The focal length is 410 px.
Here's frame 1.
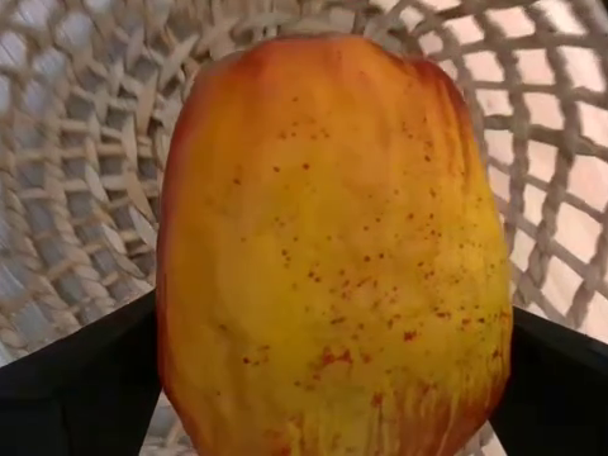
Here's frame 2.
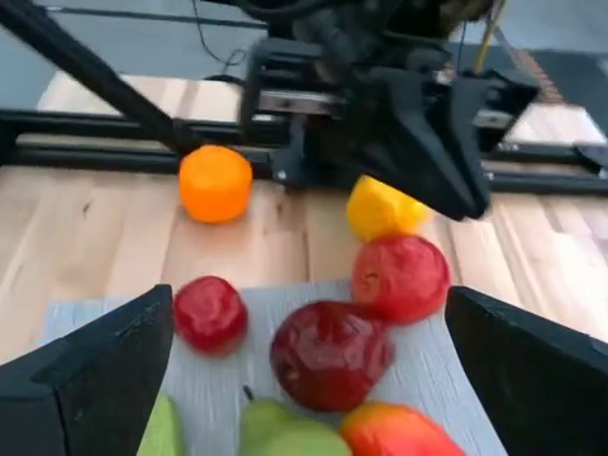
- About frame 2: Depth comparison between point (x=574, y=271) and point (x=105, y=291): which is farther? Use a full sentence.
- Comparing point (x=574, y=271) with point (x=105, y=291), the object at greater depth is point (x=574, y=271).
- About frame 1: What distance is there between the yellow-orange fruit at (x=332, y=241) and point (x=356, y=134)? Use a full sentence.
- The actual distance between the yellow-orange fruit at (x=332, y=241) and point (x=356, y=134) is close to 2 cm.
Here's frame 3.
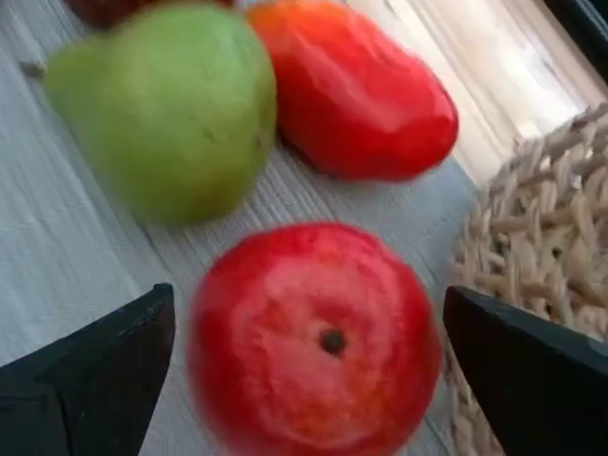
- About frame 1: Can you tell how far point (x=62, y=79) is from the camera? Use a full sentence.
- Seen from the camera, point (x=62, y=79) lies at a depth of 19 cm.
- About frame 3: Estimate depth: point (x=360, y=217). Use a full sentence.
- The estimated depth of point (x=360, y=217) from the camera is 21 cm.
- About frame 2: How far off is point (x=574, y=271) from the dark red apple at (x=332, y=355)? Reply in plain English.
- Straight-line distance, the dark red apple at (x=332, y=355) to point (x=574, y=271): 30 cm.
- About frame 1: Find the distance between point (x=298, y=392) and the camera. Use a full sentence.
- The distance between the lens and point (x=298, y=392) is 7 cm.
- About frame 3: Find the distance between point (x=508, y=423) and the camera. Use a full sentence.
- Point (x=508, y=423) is at a depth of 9 cm.
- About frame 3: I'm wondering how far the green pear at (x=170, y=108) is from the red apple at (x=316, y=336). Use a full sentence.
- The straight-line distance between the red apple at (x=316, y=336) and the green pear at (x=170, y=108) is 7 cm.
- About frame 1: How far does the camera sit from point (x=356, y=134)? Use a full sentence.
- Along the camera's viewing axis, point (x=356, y=134) is 7 cm out.
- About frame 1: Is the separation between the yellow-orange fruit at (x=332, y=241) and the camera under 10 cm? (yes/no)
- Yes
